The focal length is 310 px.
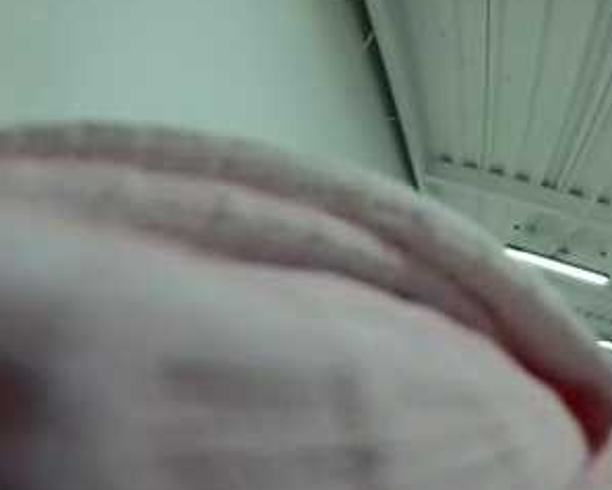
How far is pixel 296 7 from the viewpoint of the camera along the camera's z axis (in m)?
1.424

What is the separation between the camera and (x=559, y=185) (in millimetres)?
2220

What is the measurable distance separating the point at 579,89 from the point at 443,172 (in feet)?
5.169

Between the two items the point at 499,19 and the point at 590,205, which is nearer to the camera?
the point at 499,19

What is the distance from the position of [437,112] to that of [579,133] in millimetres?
1180

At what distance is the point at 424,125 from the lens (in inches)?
102.79

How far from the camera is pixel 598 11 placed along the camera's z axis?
0.929 meters

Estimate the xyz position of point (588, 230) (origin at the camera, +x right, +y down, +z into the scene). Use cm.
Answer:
(296.3, -17.6, 245.3)

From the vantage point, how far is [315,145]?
1926 mm

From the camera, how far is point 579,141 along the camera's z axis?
5.578 ft

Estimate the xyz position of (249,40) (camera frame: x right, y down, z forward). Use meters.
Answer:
(-0.296, -0.923, 1.316)

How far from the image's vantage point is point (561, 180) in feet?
7.081

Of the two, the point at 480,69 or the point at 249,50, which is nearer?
the point at 249,50

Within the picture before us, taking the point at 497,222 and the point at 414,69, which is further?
the point at 497,222

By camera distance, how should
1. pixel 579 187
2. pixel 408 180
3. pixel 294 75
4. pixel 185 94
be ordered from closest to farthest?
pixel 185 94, pixel 294 75, pixel 579 187, pixel 408 180

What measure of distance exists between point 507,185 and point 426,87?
123.8cm

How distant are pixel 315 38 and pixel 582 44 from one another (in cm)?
154.9

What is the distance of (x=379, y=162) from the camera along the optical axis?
2.635m

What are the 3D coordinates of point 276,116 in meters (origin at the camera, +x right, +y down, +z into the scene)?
(-0.173, -0.666, 1.603)

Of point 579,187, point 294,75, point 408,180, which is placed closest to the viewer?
point 294,75

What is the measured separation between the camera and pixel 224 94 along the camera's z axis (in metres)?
1.334

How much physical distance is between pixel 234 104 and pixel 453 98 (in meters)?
1.722

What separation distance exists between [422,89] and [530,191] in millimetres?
1405
